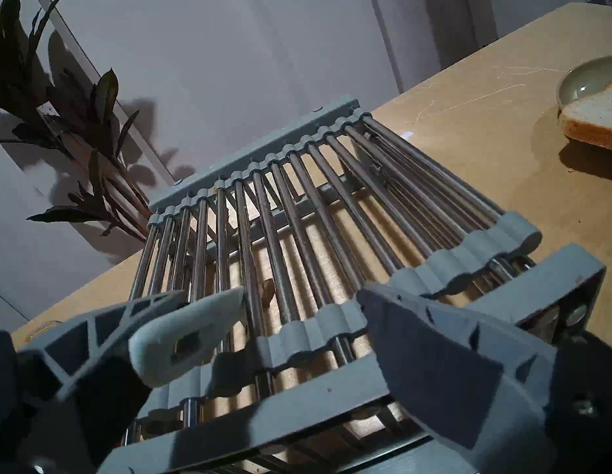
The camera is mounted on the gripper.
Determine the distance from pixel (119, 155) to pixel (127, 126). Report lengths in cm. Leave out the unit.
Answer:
17.5
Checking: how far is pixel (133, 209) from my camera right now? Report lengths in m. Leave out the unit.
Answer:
1.420
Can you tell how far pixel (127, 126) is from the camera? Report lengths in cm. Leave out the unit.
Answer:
120.3
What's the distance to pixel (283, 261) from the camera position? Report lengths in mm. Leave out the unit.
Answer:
178
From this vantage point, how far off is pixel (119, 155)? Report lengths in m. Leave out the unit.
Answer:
1.315
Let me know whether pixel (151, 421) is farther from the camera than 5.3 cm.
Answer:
yes
